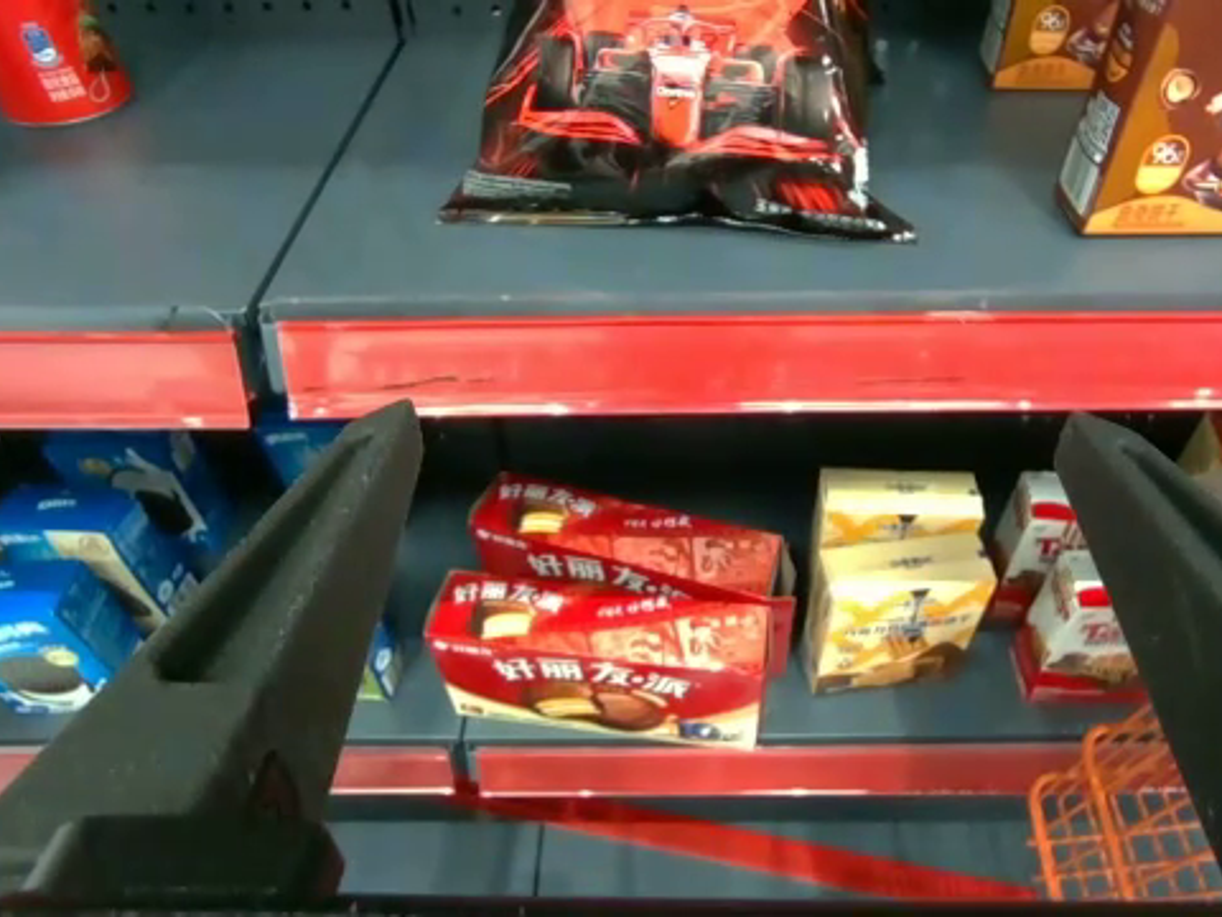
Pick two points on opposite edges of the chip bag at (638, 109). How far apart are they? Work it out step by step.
True size: about 16.7 cm
Edges: (485, 103), (863, 120)
Apparent size = sqrt((863 - 485)^2 + (120 - 103)^2) = 378 px
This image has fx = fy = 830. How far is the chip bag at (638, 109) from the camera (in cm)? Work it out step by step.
Depth = focal length * true size / apparent size = 830 * 16.7 / 378 = 36.7 cm
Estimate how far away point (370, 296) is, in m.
0.348
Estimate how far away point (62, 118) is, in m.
0.445
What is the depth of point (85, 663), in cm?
62.0
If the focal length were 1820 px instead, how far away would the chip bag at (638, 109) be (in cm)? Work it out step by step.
Depth = focal length * true size / apparent size = 1820 * 16.7 / 378 = 80.4 cm
